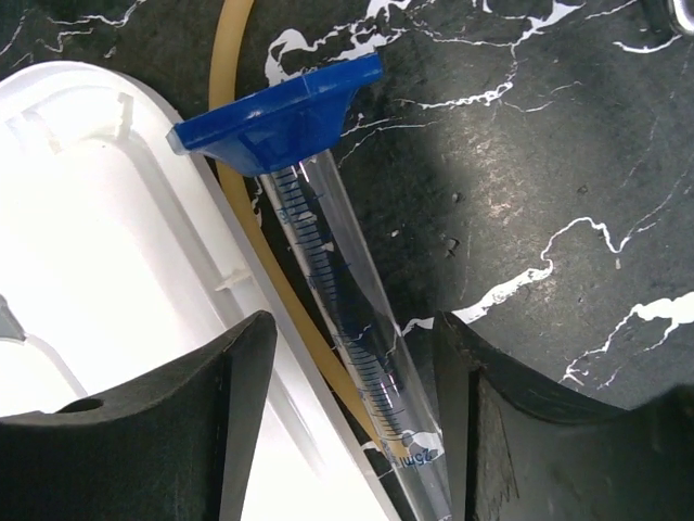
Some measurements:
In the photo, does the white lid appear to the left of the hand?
Yep

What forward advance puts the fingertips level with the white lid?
0.029 metres more.

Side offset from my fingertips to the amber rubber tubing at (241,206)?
0.035 metres left to line up with the amber rubber tubing at (241,206).

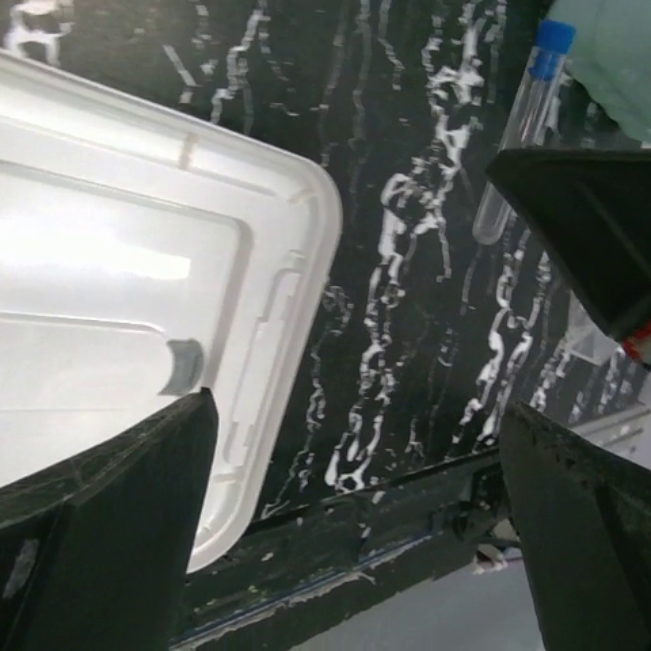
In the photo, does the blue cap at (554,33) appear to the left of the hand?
Nope

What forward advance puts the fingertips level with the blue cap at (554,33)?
0.127 metres more.

